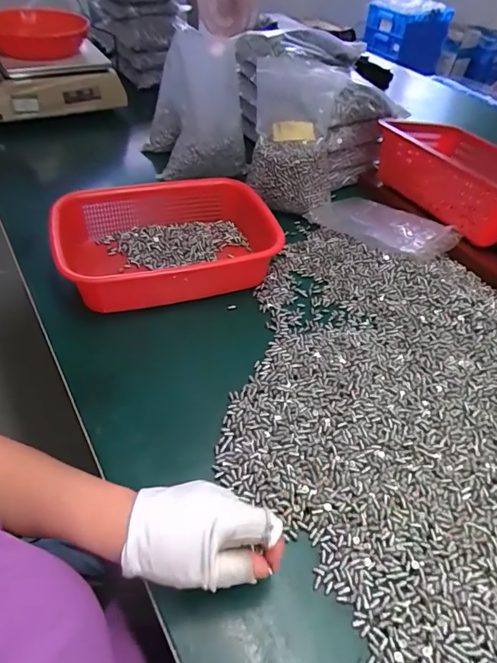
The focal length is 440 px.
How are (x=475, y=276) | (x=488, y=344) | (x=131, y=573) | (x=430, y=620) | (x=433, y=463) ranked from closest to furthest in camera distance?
(x=131, y=573) < (x=430, y=620) < (x=433, y=463) < (x=488, y=344) < (x=475, y=276)

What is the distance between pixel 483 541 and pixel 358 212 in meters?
0.508

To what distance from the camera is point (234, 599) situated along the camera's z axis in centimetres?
35.2

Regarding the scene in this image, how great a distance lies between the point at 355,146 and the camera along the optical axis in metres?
0.775

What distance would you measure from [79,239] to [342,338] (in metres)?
0.394

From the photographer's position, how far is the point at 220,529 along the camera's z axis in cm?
30.6

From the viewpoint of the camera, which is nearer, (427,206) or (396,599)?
(396,599)

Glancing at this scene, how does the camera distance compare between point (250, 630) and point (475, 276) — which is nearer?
point (250, 630)

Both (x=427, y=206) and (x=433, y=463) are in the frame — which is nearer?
(x=433, y=463)

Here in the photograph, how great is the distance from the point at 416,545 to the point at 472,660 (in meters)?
0.083

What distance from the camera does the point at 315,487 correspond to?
40.6cm

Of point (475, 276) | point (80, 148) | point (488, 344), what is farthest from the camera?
point (80, 148)

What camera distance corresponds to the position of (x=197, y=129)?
73.9cm

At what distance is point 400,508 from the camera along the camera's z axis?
400mm

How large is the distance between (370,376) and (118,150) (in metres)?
0.700

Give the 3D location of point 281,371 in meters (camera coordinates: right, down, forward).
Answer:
(0.038, 0.046, 0.507)

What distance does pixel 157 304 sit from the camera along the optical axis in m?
0.560

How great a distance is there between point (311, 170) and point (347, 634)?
1.928 feet

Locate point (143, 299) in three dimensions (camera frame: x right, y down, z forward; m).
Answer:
(-0.129, -0.040, 0.543)

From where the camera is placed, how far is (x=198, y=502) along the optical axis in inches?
12.82

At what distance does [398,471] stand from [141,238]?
1.522 feet

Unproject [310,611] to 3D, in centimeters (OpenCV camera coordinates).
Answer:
(4.9, 22.2, 34.7)

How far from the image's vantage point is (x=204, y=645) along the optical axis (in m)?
0.326
